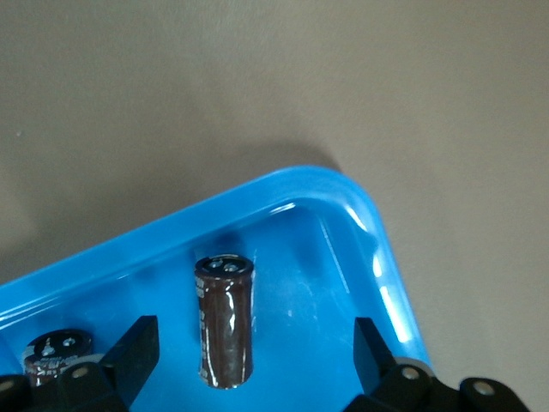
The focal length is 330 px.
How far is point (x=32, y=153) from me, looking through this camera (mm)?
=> Its depth is about 167 mm.
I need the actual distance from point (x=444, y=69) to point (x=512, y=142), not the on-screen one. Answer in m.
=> 0.054 m
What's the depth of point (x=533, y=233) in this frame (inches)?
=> Point (x=533, y=233) sits about 7.3 in away.
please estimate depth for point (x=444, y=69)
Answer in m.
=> 0.163 m or so.
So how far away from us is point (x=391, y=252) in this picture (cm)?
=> That's 15.0 cm.
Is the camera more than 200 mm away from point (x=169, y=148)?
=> No.
